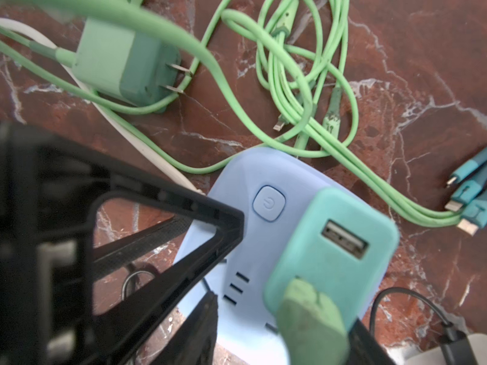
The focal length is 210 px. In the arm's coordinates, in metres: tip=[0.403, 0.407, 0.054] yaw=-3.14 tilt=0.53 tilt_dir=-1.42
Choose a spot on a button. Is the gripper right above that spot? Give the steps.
Button: pixel (269, 200)
Spot straight below the gripper: (268, 291)
Offset right in the image ≈ 0.001 m
Offset up in the image ≈ 0.043 m
Image right, in the arm's axes = (cos(yaw), sin(yaw)) = (cos(-3.14), sin(-3.14)) = (-1.000, -0.002)
Image up, in the arm's axes = (-sin(yaw), cos(yaw)) = (0.002, -1.000)
Move = offset right × image right + offset up × image up = 0.001 × (-1.000, -0.002) + 0.043 × (0.002, -1.000) = (-0.001, -0.043) m
Goal = tip + move = (0.403, 0.407) + (-0.001, -0.043) = (0.402, 0.364) m
Length of the move = √((-0.001)² + (-0.043)²) = 0.043 m
Lined up (within 0.02 m)? 0.043 ≥ 0.02, so no
